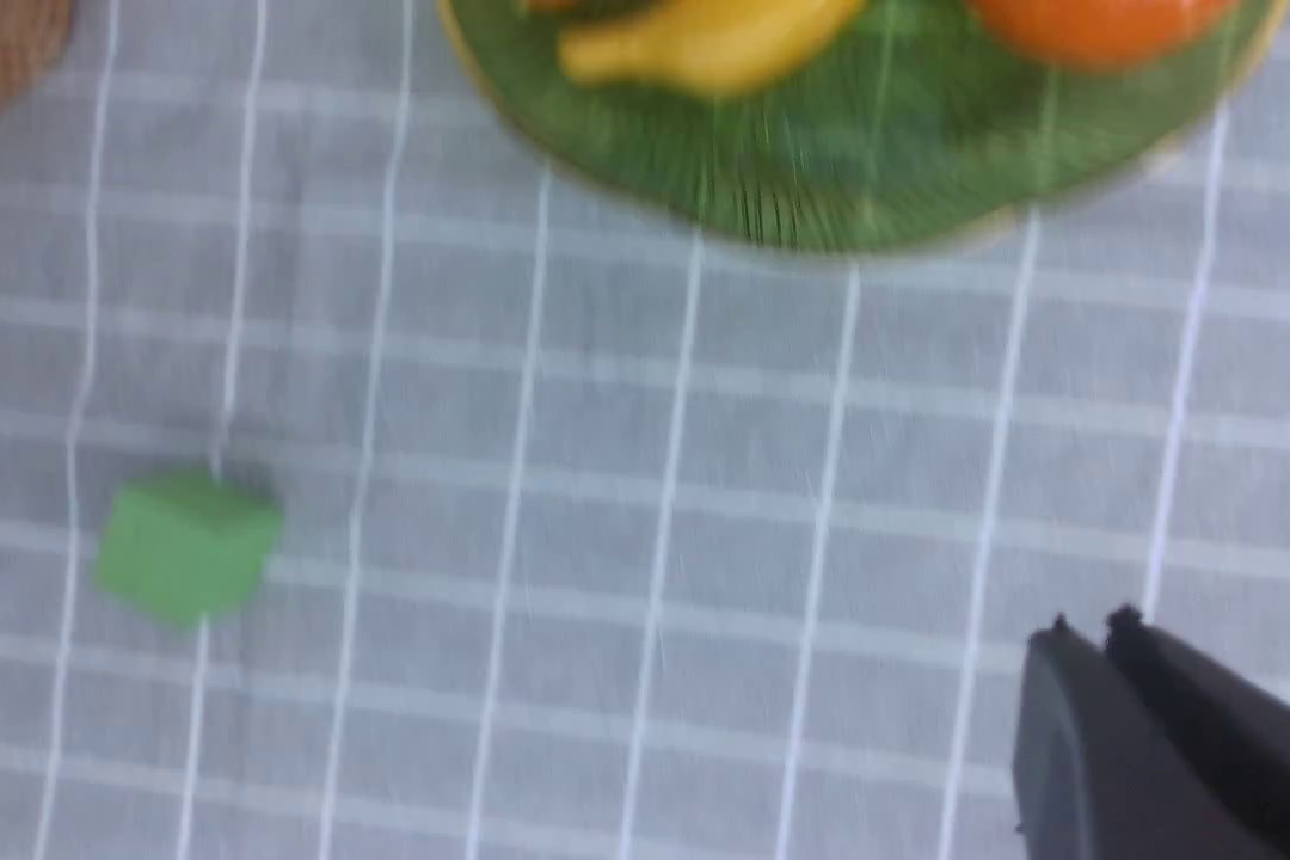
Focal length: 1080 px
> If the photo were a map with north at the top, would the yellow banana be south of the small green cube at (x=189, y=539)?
no
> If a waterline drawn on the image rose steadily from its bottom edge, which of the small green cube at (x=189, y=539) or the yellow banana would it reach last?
the yellow banana
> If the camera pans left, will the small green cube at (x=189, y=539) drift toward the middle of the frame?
yes
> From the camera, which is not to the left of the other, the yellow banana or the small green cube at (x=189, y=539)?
the yellow banana
